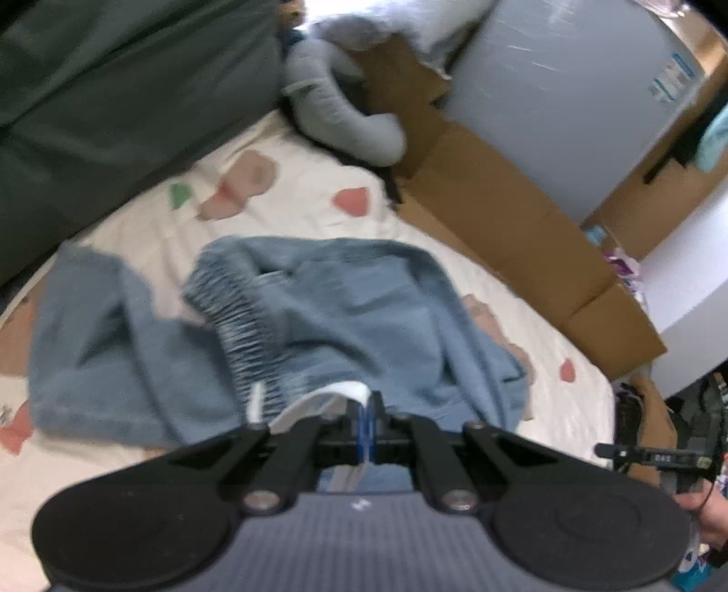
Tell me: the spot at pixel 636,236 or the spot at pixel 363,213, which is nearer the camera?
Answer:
the spot at pixel 363,213
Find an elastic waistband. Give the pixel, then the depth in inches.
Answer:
241,318, 10.5 in
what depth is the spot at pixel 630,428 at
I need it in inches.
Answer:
21.8 in
